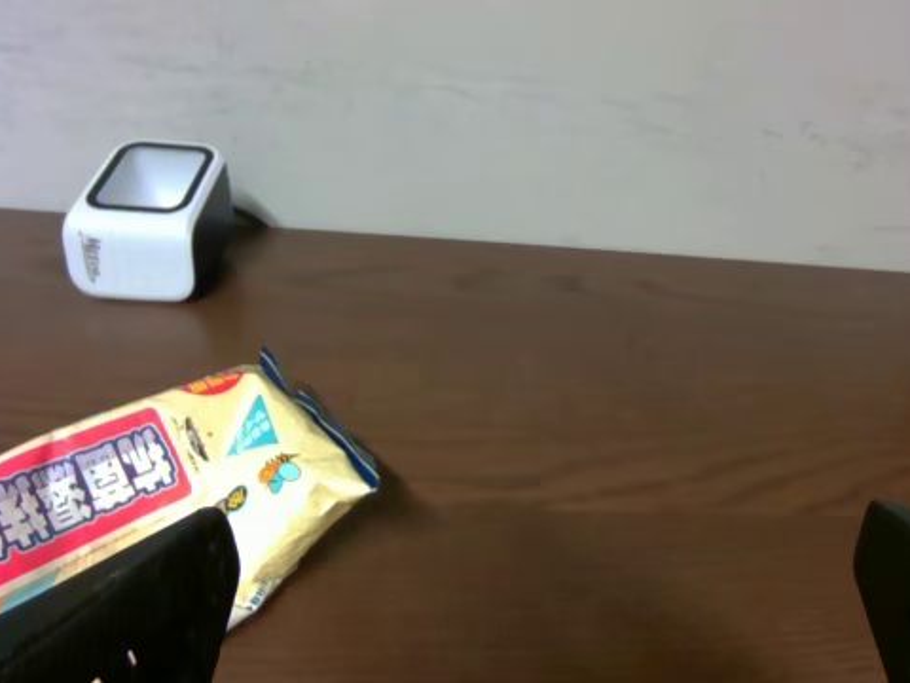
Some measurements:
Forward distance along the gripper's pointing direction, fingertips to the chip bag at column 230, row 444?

15.2 centimetres or so.

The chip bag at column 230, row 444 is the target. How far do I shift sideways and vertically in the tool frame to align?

It's 13.4 centimetres left and 8.3 centimetres down in the gripper's frame.

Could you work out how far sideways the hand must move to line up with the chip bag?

Estimate: 13.4 centimetres left.

